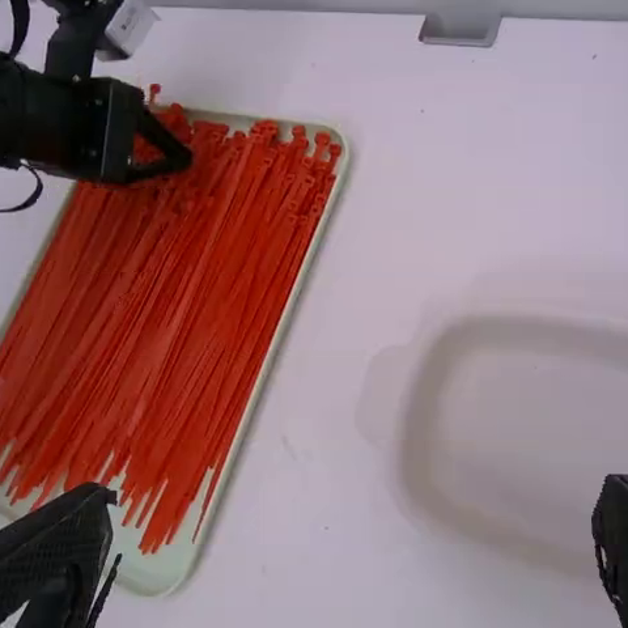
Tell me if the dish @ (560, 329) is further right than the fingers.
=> yes
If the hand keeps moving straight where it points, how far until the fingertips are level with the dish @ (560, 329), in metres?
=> 0.202 m
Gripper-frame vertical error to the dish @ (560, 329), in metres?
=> down 0.065 m
